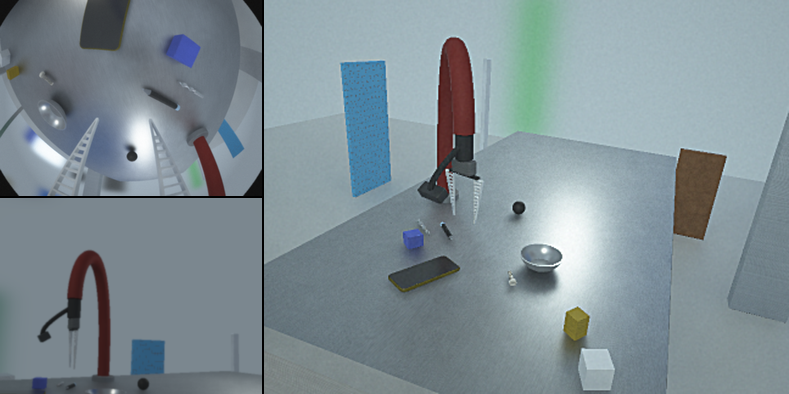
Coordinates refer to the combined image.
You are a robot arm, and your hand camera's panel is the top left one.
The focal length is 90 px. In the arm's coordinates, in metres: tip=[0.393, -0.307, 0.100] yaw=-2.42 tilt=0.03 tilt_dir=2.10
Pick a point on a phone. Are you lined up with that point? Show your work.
Phone: pixel (103, 24)
Spot straight below the gripper: (126, 92)
Offset right in the image: about -0.032 m
Offset up in the image: about 0.120 m
Image right, in the arm's axes = (cos(yaw), sin(yaw)) = (cos(-2.42), sin(-2.42)) = (-0.751, -0.661)
Image up, in the arm's axes = (-sin(yaw), cos(yaw)) = (0.661, -0.751)
Move = offset right * image right + offset up * image up = -0.032 * (-0.751, -0.661) + 0.120 * (0.661, -0.751) = (0.103, -0.069) m
New position = tip + move = (0.393, -0.307) + (0.103, -0.069) = (0.496, -0.376) m
Length of the move = sqrt(0.103^2 + (-0.069)^2) = 0.124 m
Lined up (within 0.02 m)? 0.124 >= 0.02, so no
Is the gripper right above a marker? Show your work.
Marker: pixel (161, 99)
Spot straight below the gripper: (126, 92)
Offset right in the image: about 0.066 m
Offset up in the image: about -0.006 m
Image right, in the arm's axes = (cos(yaw), sin(yaw)) = (cos(-2.42), sin(-2.42)) = (-0.751, -0.661)
Image up, in the arm's axes = (-sin(yaw), cos(yaw)) = (0.661, -0.751)
Move = offset right * image right + offset up * image up = 0.066 * (-0.751, -0.661) + (-0.006) * (0.661, -0.751) = (-0.054, -0.039) m
New position = tip + move = (0.393, -0.307) + (-0.054, -0.039) = (0.339, -0.346) m
Length of the move = sqrt((-0.054)^2 + (-0.039)^2) = 0.067 m
Lined up (within 0.02 m)? 0.067 >= 0.02, so no
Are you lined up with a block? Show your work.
Block: pixel (183, 50)
Spot straight below the gripper: (126, 92)
Offset right in the image: about 0.080 m
Offset up in the image: about 0.084 m
Image right, in the arm's axes = (cos(yaw), sin(yaw)) = (cos(-2.42), sin(-2.42)) = (-0.751, -0.661)
Image up, in the arm's axes = (-sin(yaw), cos(yaw)) = (0.661, -0.751)
Move = offset right * image right + offset up * image up = 0.080 * (-0.751, -0.661) + 0.084 * (0.661, -0.751) = (-0.005, -0.116) m
New position = tip + move = (0.393, -0.307) + (-0.005, -0.116) = (0.388, -0.423) m
Length of the move = sqrt((-0.005)^2 + (-0.116)^2) = 0.116 m
Lined up (within 0.02 m)? 0.116 >= 0.02, so no
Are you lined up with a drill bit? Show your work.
Drill bit: pixel (191, 89)
Spot straight below the gripper: (126, 92)
Offset right in the image: about 0.131 m
Offset up in the image: about 0.013 m
Image right, in the arm's axes = (cos(yaw), sin(yaw)) = (cos(-2.42), sin(-2.42)) = (-0.751, -0.661)
Image up, in the arm's axes = (-sin(yaw), cos(yaw)) = (0.661, -0.751)
Move = offset right * image right + offset up * image up = 0.131 * (-0.751, -0.661) + 0.013 * (0.661, -0.751) = (-0.090, -0.096) m
New position = tip + move = (0.393, -0.307) + (-0.090, -0.096) = (0.303, -0.403) m
Length of the move = sqrt((-0.090)^2 + (-0.096)^2) = 0.132 m
Lined up (within 0.02 m)? 0.132 >= 0.02, so no
